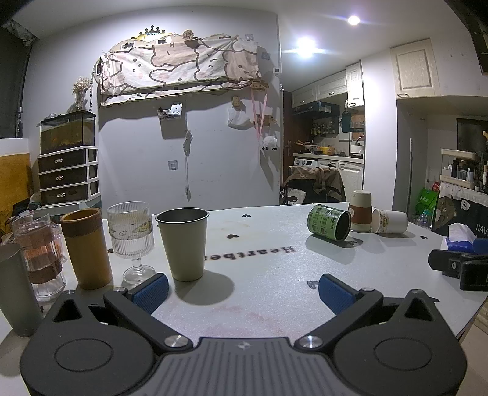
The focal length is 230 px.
Does the right half of the photo contain more or less of the bamboo cup near (85,247) than the left half?
less
Which way would a fan aimed from the bamboo cup near (85,247) at the upright beige metal cup near (184,244) push the air, left or right as seen by the camera?
right
